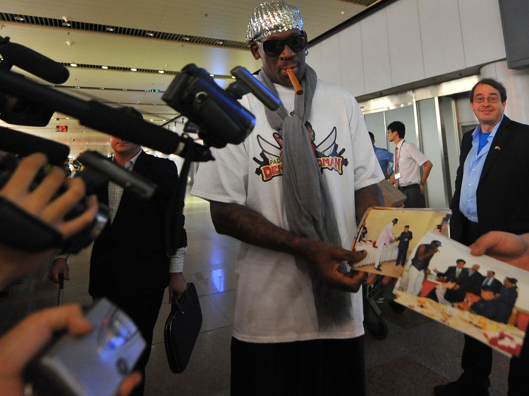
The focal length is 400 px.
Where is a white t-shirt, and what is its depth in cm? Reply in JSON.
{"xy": [261, 192], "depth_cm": 120.9}
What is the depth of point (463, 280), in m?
0.816
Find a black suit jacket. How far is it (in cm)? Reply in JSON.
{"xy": [136, 237], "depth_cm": 167.7}
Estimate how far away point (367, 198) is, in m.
1.312
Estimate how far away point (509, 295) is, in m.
0.774
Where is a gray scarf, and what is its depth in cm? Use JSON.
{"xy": [308, 194], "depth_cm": 111.9}
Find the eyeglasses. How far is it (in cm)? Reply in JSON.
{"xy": [281, 43], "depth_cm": 124.3}
